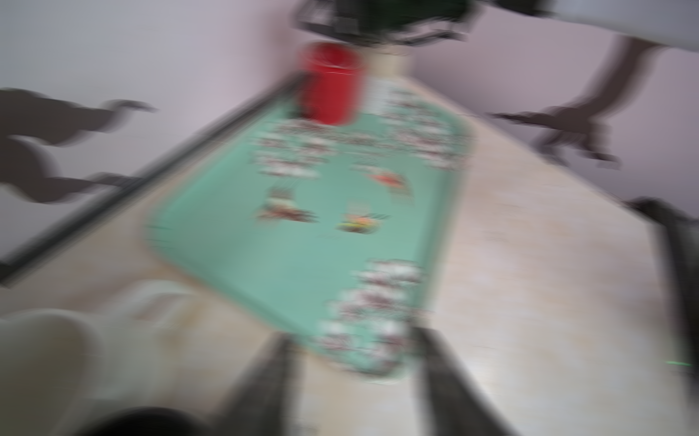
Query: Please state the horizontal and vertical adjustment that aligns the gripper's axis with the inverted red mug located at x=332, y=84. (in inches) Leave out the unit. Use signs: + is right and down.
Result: -1.0, -3.1
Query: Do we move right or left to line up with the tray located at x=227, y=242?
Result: left
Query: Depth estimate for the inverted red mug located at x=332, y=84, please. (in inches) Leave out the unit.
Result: 14.0
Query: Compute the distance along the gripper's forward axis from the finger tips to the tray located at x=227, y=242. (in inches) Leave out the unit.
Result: 6.8
